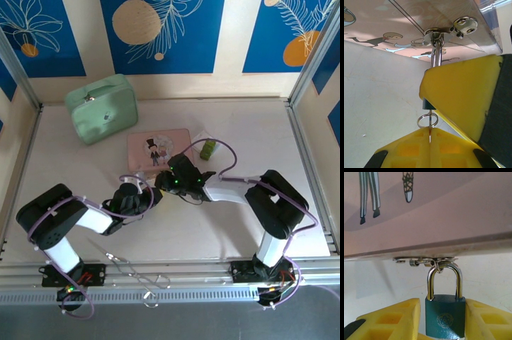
Q: Do you know how far the fingertips are from the padlock at (445,315), in inches?
A: 0.4
